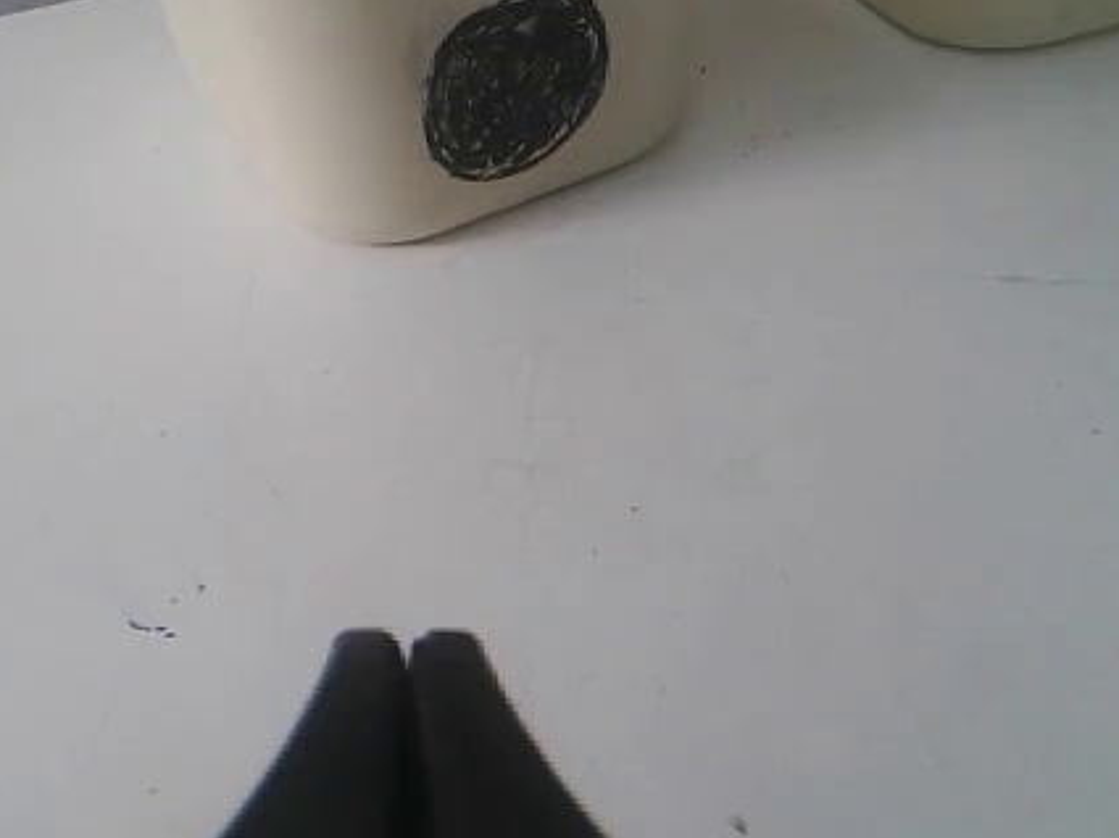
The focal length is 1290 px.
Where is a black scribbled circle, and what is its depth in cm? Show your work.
Position in the image: (517, 75)
Opposite edges: (425, 131), (607, 35)
Span in the image = sqrt((607 - 425)^2 + (131 - 35)^2) = 206 px
Real span: about 6.8 cm
Distance = focal length * real span / span in the image = 1290 * 6.8 / 206 = 42.6 cm
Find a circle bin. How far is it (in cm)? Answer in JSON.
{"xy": [419, 80], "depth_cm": 40.7}
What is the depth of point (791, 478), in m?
0.33
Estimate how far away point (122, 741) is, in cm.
30.3
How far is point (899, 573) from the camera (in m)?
0.30
